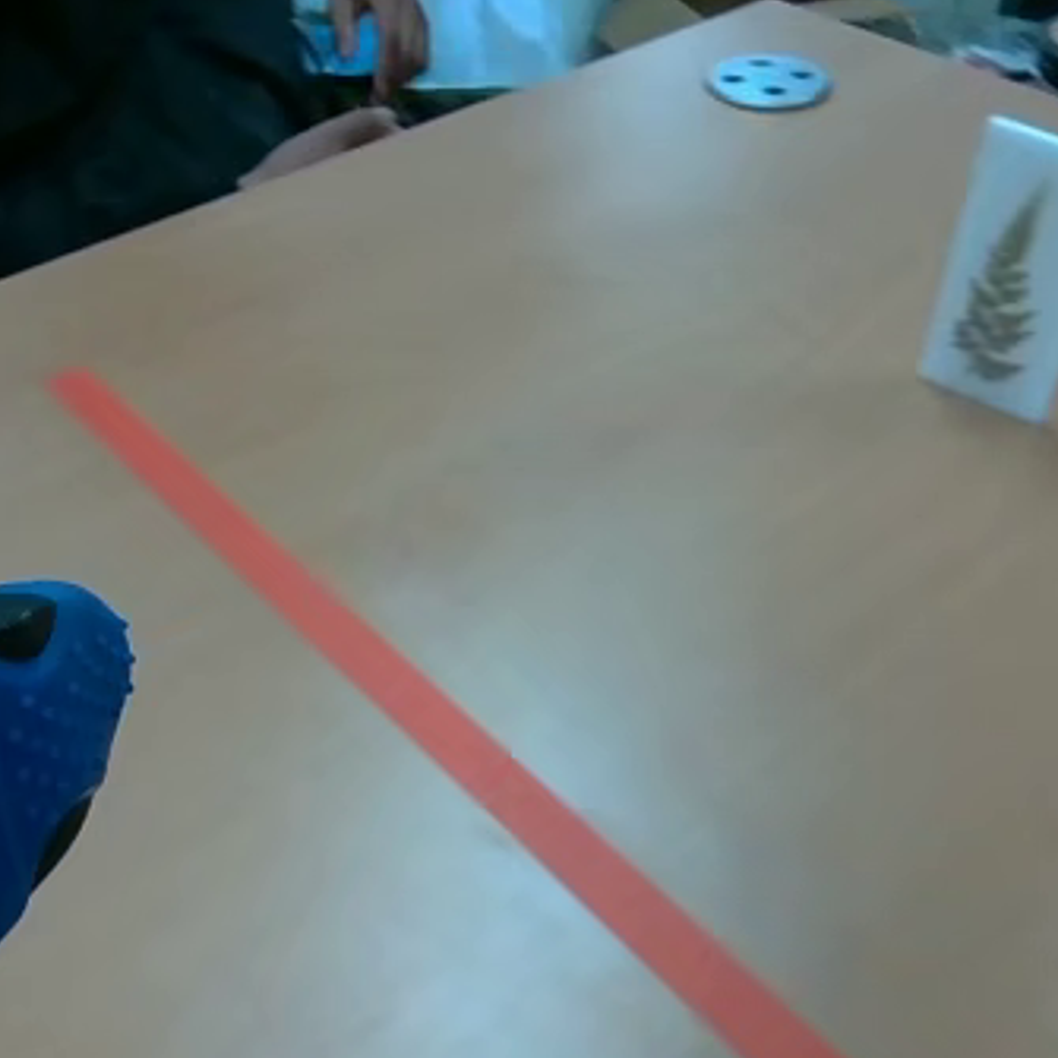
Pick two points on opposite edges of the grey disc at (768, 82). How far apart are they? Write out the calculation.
True span ≈ 7.2 cm
Edges: (709, 82), (829, 82)
Span in pixels = 829 − 709 = 120 px
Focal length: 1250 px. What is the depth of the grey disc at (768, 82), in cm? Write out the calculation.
Distance from the camera = focal length × true span / span in pixels = 1250 × 7.2 / 120 = 75.0 cm
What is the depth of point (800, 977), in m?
0.339
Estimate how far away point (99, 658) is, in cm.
10.4
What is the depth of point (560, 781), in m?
0.386
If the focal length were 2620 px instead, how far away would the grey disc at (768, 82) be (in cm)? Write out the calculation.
Distance from the camera = focal length × true span / span in pixels = 2620 × 7.2 / 120 = 157.2 cm
